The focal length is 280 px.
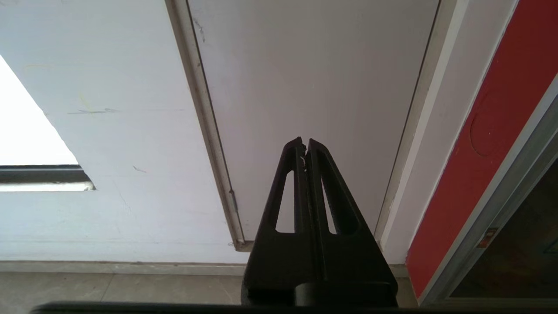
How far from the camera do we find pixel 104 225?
101.9 centimetres

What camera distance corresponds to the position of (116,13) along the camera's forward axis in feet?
1.79

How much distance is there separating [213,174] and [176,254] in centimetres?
50.0

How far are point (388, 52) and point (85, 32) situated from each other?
0.63 meters

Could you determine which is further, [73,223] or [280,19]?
[73,223]

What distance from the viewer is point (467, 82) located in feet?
1.97

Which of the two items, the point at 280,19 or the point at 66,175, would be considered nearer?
the point at 280,19

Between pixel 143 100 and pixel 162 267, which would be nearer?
pixel 143 100

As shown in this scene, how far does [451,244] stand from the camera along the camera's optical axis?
2.373 feet

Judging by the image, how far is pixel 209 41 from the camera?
60.2cm

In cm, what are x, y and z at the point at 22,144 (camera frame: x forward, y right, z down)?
(86.7, -80.0, -4.4)

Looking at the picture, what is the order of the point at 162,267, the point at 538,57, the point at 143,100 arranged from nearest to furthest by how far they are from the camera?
the point at 538,57 < the point at 143,100 < the point at 162,267

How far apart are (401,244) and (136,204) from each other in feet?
3.00

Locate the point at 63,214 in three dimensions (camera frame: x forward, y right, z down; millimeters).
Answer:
(992, -769, 197)

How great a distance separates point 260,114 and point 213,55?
17.9cm

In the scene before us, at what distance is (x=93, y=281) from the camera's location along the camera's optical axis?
3.903 ft

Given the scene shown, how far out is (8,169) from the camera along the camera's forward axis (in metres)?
0.94

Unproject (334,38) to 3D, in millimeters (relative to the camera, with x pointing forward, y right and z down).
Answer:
(586, 112, -251)

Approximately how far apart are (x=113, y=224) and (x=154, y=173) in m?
0.35

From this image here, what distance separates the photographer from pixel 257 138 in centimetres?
76.6

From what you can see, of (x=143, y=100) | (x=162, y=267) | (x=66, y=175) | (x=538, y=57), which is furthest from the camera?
(x=162, y=267)

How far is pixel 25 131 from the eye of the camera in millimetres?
831

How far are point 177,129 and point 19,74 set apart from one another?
0.36 meters
